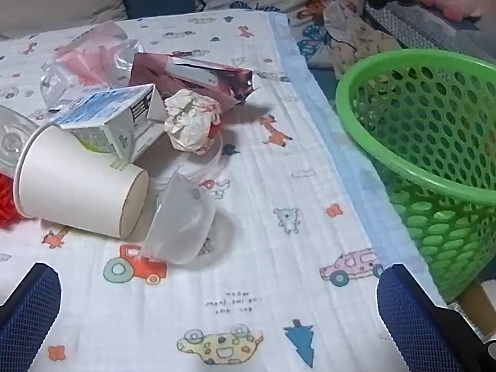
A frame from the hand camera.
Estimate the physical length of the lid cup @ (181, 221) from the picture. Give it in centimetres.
I'd put the lid cup @ (181, 221) at 5.5 centimetres.

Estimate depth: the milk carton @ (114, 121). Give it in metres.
Around 0.284 metres.

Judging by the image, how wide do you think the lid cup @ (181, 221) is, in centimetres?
3.6 centimetres, roughly.

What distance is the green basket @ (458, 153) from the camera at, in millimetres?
About 480 millimetres from the camera.

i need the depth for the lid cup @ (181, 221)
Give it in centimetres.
The camera is 23.4 centimetres from the lid cup @ (181, 221).

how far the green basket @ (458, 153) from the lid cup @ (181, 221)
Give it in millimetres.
Somewhere around 438 millimetres.

